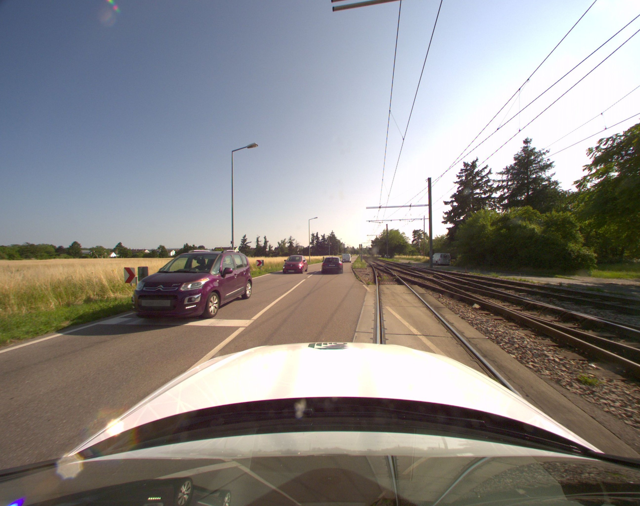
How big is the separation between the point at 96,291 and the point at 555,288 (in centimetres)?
1790

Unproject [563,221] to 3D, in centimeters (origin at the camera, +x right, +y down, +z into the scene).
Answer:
(2177, -269, 2183)

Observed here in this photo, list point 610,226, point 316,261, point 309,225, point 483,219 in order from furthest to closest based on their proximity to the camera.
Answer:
point 316,261, point 309,225, point 483,219, point 610,226

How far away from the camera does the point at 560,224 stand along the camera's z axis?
21.9 metres

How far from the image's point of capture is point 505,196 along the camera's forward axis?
4335cm

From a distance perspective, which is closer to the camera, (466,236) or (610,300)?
(610,300)

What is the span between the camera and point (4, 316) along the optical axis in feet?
16.6

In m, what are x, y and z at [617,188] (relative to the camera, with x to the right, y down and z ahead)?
(14.23, -3.02, 11.63)

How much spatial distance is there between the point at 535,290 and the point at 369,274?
11.9 m

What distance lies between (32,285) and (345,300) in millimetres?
8789

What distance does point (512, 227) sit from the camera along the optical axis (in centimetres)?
2337

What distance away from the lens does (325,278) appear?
634 inches

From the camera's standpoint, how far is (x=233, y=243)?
617 inches

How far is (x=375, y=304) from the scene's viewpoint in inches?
284

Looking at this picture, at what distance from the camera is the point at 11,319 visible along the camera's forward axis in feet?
15.2

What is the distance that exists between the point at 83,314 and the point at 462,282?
15811 mm

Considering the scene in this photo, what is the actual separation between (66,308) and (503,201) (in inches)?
2166

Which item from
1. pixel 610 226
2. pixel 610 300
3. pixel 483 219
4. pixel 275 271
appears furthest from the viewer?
pixel 483 219

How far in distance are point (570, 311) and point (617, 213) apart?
12.1 m

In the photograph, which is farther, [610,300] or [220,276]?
[610,300]

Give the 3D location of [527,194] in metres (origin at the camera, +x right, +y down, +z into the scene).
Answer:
(35.19, -9.70, 41.51)

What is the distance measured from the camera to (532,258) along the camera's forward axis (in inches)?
841
